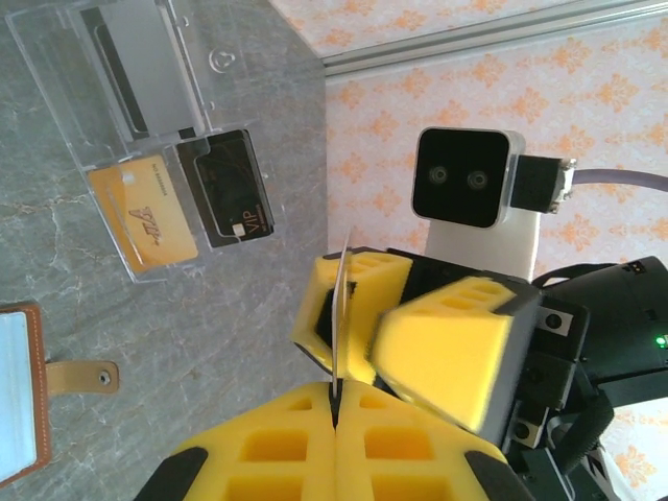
### Where along the depth axis is the surface at (516, 295), counting from the camera? Give it in cm.
13.8 cm

### In this photo, does the surface at (218, 343) lie less than 100 cm from the point the shot was taken from? Reply YES or NO.
YES

### Quick sanity check: the gold card at pixel (141, 214) more than 50 cm out from the camera? Reply YES or NO.
NO

### Kindly provide the distance between the gold card at pixel (141, 214) and the black VIP card at pixel (235, 188). Give it in cm.
7.5 cm

### Work out how far the surface at (218, 343) is from the surface at (85, 468). Give it in cm.
16.8 cm

### The surface at (646, 409) from the surface at (516, 295), distance? Give it in cm.
63.8 cm

### Is the surface at (286, 126) out past 200 cm from the camera? Reply YES or NO.
NO

### Where along the depth axis is the black VIP card at pixel (235, 188), counting from the camera? Give it in cm.
33.7 cm

